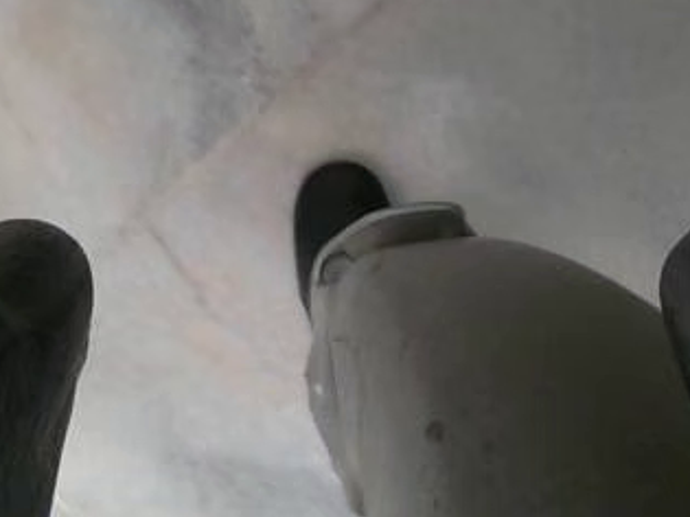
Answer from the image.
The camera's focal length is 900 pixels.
The z-distance from the camera to pixel 312,104 is 58 cm.
The distance from the camera to pixel 5,305 is 8 cm.
The camera is separated from pixel 248,31 by 57 cm.
Along the camera's viewing axis, pixel 325,75 is 58 cm out.
